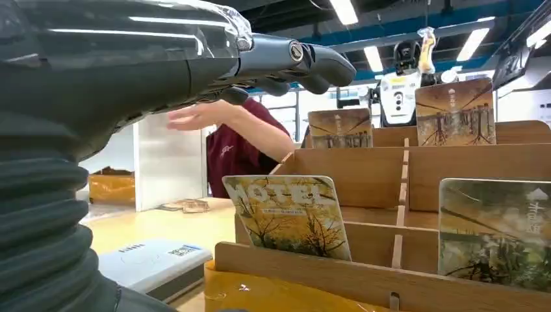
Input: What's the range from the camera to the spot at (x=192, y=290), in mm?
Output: 202
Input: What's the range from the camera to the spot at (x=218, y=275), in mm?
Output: 133
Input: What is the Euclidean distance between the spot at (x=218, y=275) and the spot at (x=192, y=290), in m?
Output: 0.087
